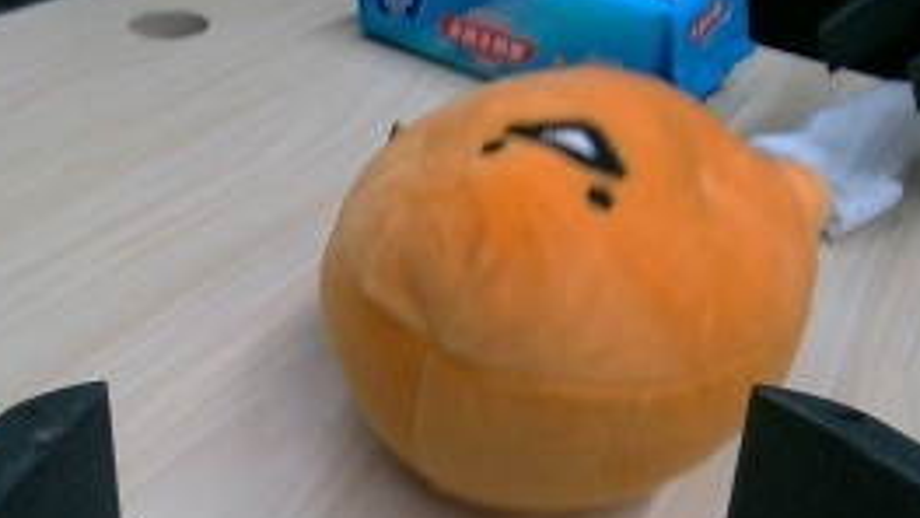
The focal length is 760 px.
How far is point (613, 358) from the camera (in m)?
0.16
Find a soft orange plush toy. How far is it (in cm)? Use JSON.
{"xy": [571, 260], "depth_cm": 15.5}
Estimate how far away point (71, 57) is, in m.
0.43
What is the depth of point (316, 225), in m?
0.32
